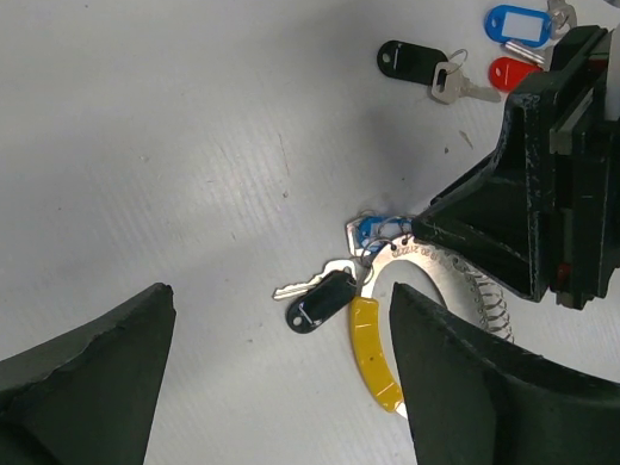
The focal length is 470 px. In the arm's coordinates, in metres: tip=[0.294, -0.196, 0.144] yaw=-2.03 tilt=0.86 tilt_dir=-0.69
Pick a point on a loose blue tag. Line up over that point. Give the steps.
Loose blue tag: pixel (515, 25)
Where the gripper would land: (228, 255)
Gap right in the picture ~ 0.185 m
Gap up in the picture ~ 0.149 m
Picture right, in the arm's axes = (cos(yaw), sin(yaw)) = (cos(-2.03), sin(-2.03)) = (-0.443, -0.896)
Picture up, in the arm's axes = (-sin(yaw), cos(yaw)) = (0.896, -0.443)
Move = gap right * picture right + gap up * picture up = 0.185 * (-0.443, -0.896) + 0.149 * (0.896, -0.443) = (0.052, -0.232) m
Goal = tip + move = (0.294, -0.196) + (0.052, -0.232) = (0.346, -0.428) m
Distance to move = sqrt(0.052**2 + (-0.232)**2) = 0.238 m
Lined up already (within 0.02 m)? 0.238 >= 0.02, so no
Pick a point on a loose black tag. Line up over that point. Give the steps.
Loose black tag: pixel (407, 59)
Where the gripper would land: (228, 255)
Gap right in the picture ~ 0.108 m
Gap up in the picture ~ 0.119 m
Picture right, in the arm's axes = (cos(yaw), sin(yaw)) = (cos(-2.03), sin(-2.03)) = (-0.443, -0.896)
Picture up, in the arm's axes = (-sin(yaw), cos(yaw)) = (0.896, -0.443)
Move = gap right * picture right + gap up * picture up = 0.108 * (-0.443, -0.896) + 0.119 * (0.896, -0.443) = (0.059, -0.149) m
Goal = tip + move = (0.294, -0.196) + (0.059, -0.149) = (0.353, -0.345) m
Distance to move = sqrt(0.059**2 + (-0.149)**2) = 0.160 m
Lined up already (within 0.02 m)? 0.160 >= 0.02, so no
